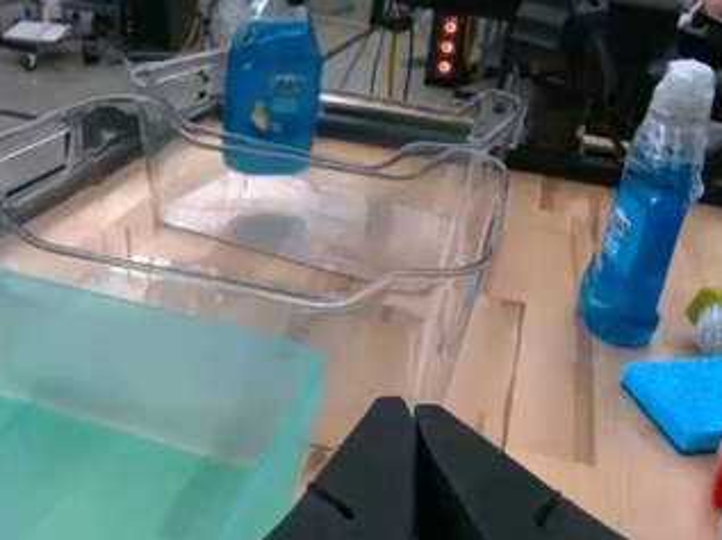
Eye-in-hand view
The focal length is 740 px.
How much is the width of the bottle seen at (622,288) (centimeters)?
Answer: 4.0 centimeters
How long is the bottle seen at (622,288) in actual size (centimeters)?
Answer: 16.9 centimeters
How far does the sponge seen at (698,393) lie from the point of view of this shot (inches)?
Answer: 15.8 inches
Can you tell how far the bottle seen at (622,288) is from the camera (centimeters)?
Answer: 44.8 centimeters
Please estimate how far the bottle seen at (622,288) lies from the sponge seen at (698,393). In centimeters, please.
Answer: 7.9 centimeters
